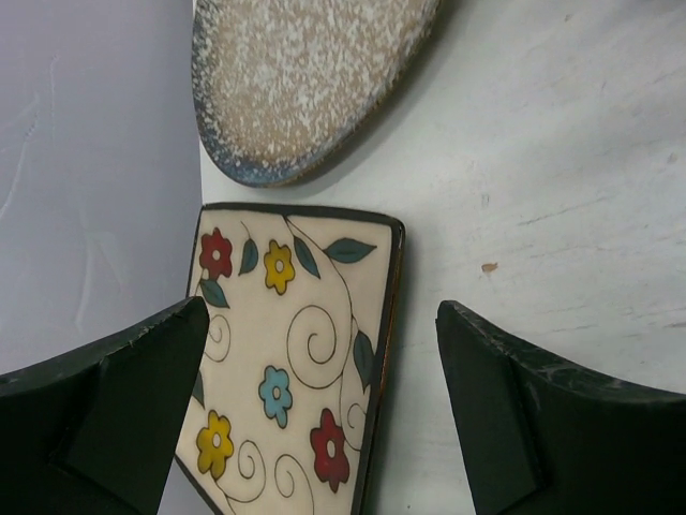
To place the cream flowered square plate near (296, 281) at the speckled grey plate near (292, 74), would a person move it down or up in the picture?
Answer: up
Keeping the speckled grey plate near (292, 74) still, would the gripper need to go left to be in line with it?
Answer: yes
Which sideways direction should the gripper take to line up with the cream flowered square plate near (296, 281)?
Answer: left
